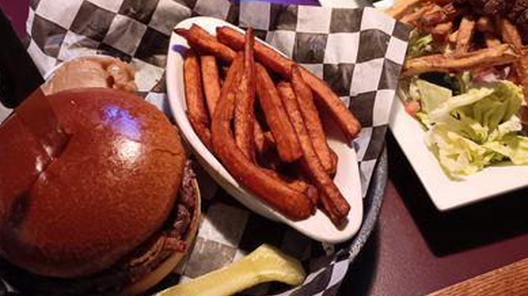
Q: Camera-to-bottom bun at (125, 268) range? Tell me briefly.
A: 0.377 metres, roughly.
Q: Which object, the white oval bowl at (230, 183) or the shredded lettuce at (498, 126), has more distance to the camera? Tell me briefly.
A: Probably the shredded lettuce.
